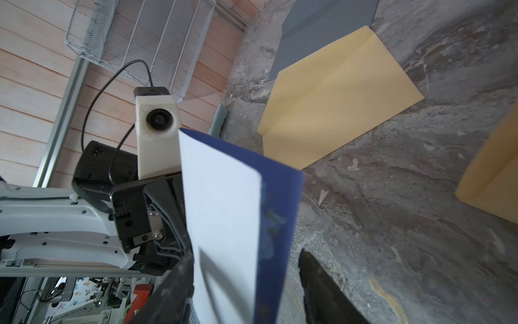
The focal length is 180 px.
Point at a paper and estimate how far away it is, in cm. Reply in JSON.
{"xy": [348, 87], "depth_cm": 23.4}
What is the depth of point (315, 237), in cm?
21.4
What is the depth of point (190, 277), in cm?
8.8
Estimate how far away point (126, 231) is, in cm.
17.0
